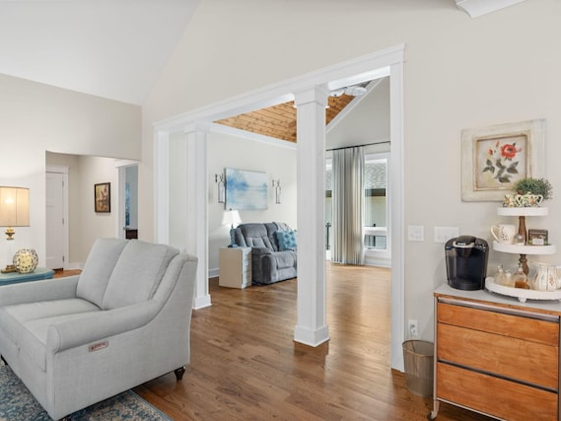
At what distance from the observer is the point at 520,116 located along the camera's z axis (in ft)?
7.10

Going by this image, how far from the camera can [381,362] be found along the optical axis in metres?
2.81

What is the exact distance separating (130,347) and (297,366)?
1.28 m

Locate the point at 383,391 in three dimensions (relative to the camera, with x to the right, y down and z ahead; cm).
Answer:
(71, 125, 237)

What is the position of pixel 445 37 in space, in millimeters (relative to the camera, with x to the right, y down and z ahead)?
(1164, -1219, 2435)

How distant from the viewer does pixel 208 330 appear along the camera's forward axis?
11.7ft

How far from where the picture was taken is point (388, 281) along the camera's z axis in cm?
583

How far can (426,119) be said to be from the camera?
2523 mm

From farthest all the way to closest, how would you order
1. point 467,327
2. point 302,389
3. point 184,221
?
point 184,221 > point 302,389 > point 467,327

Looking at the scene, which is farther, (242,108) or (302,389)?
(242,108)

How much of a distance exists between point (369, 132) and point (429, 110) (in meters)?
5.05

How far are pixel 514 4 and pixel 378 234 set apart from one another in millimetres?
5807

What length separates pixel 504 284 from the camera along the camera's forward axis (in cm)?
195

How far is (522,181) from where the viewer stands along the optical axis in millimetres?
1995

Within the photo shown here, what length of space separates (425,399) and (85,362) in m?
2.13

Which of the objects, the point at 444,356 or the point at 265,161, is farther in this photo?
the point at 265,161

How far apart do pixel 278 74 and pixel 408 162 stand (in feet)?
5.30

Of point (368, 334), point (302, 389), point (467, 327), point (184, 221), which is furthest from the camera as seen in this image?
point (184, 221)

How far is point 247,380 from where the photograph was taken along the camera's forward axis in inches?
100

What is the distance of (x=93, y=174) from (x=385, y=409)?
22.9 feet

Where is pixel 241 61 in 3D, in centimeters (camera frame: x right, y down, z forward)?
(-43, -163, 379)

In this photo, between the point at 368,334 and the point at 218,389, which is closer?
the point at 218,389

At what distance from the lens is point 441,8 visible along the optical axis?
2.44 metres
